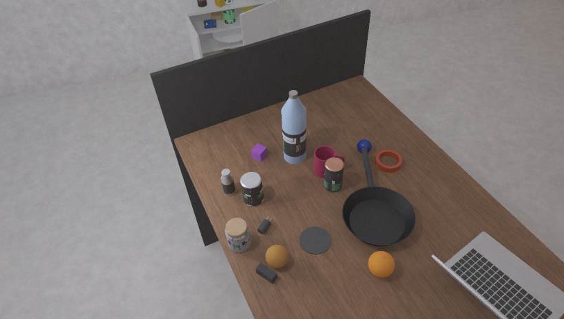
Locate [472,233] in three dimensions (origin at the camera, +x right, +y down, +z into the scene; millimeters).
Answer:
(625, 243, 1408)

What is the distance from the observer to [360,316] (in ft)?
4.04

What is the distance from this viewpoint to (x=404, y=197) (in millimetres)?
1462

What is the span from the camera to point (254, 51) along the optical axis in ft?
5.48

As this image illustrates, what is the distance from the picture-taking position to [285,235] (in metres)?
1.43

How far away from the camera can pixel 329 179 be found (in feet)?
4.92

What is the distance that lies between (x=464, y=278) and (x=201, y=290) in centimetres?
135.8

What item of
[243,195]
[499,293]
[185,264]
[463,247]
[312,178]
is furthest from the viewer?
[185,264]

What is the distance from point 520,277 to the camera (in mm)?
1284

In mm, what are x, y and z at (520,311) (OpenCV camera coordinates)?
(675, 431, 1212)

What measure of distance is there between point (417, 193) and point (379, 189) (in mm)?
147

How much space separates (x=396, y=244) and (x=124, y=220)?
1.72 meters

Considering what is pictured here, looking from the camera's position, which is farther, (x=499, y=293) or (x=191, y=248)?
(x=191, y=248)

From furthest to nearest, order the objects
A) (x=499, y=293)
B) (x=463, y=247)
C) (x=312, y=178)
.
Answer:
1. (x=312, y=178)
2. (x=463, y=247)
3. (x=499, y=293)

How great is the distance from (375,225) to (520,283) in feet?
1.48

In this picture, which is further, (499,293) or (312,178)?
(312,178)

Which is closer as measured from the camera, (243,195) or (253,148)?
(243,195)

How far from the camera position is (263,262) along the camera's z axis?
1.36 metres

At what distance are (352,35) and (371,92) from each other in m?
0.27

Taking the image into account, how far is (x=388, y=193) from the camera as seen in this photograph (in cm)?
149.4

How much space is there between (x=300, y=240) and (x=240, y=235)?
21.0cm

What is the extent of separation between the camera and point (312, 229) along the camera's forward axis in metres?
1.44

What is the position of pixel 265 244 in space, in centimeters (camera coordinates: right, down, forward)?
(-5.5, 28.0, 141.1)
